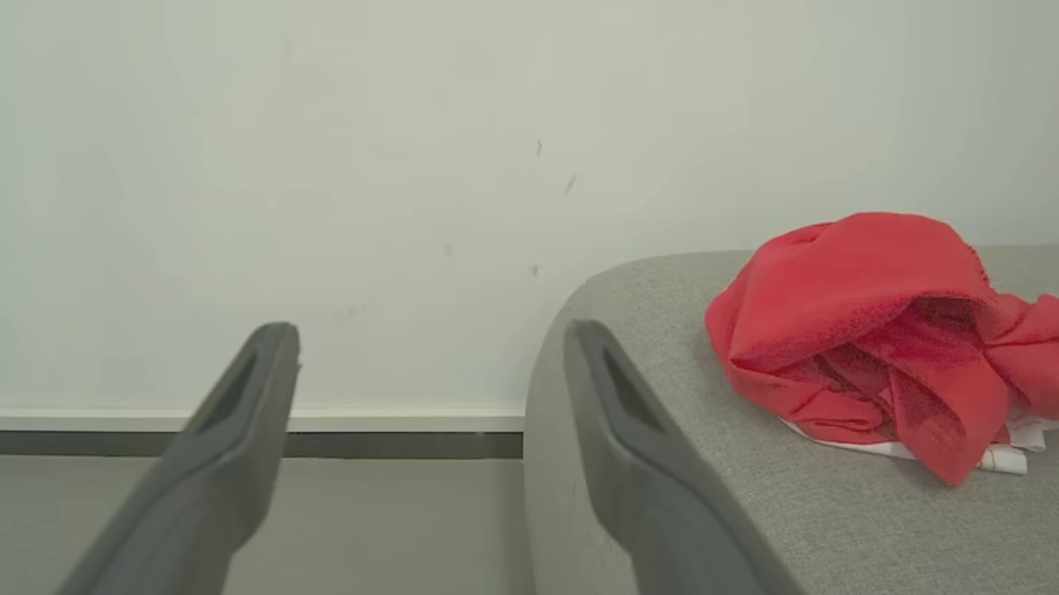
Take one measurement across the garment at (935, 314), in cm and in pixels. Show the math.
Real span ≈ 10.9 cm
Endpoints: (889, 456), (960, 238)
Apparent span = √((960 - 889)² + (456 - 238)²) = 229 px
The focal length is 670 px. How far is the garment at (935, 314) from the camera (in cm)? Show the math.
Depth = focal length · real span / apparent span = 670 · 10.9 / 229 = 31.9 cm
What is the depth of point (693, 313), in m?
0.445
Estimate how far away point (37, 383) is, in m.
0.781
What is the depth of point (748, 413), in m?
0.351
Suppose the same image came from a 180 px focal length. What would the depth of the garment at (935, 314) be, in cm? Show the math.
Depth = focal length · real span / apparent span = 180 · 10.9 / 229 = 8.6 cm
